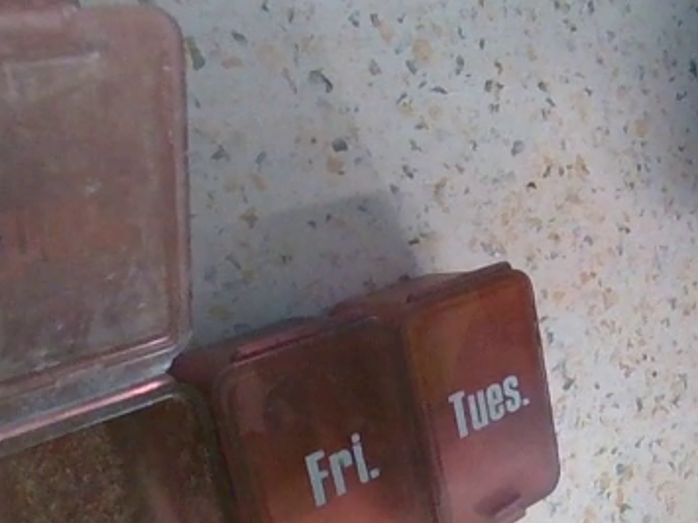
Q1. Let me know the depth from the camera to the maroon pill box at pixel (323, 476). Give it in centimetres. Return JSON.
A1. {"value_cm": 9.8}

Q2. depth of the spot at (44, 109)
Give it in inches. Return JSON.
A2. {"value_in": 2.6}

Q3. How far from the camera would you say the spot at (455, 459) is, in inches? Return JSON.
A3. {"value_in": 4.4}

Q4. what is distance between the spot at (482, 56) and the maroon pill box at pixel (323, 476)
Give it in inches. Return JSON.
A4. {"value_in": 3.5}

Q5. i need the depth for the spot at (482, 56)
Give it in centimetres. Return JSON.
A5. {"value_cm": 14.9}

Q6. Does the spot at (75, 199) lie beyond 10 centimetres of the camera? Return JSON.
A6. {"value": false}

